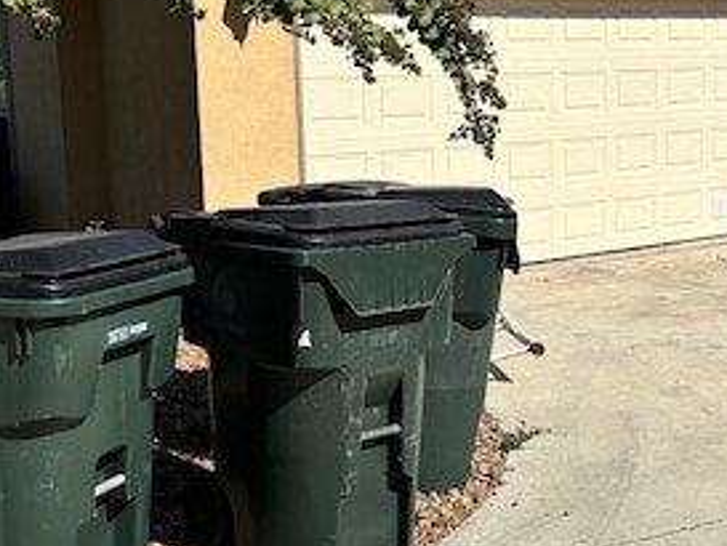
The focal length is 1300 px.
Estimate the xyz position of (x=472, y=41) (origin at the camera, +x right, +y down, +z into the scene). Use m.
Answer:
(0.38, -0.80, 4.53)

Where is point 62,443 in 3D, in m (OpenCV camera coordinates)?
(-0.83, 0.47, 3.71)

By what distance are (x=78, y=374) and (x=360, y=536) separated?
1.35 metres

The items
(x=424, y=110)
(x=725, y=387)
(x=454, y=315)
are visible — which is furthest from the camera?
(x=424, y=110)

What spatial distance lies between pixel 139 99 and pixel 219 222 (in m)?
5.70

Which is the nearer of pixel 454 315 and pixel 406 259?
pixel 406 259

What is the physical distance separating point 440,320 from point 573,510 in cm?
108

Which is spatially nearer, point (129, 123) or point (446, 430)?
point (446, 430)

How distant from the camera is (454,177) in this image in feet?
32.6

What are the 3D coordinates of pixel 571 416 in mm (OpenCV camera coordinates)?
(1034, 716, 6397)

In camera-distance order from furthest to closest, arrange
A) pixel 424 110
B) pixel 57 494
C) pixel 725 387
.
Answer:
1. pixel 424 110
2. pixel 725 387
3. pixel 57 494

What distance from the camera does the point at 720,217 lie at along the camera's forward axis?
38.9 ft

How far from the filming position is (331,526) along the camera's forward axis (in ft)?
14.5

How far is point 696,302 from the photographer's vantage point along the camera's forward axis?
9.21m

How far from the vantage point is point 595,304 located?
361 inches

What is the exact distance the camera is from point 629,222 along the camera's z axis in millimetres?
11198

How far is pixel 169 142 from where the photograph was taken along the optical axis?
31.0 ft

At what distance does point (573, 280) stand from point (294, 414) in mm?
6138

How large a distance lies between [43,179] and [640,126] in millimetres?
5095

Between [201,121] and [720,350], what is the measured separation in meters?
3.72

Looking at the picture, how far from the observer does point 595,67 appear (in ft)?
35.1

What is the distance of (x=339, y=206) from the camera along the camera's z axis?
443 centimetres

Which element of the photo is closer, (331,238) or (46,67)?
(331,238)
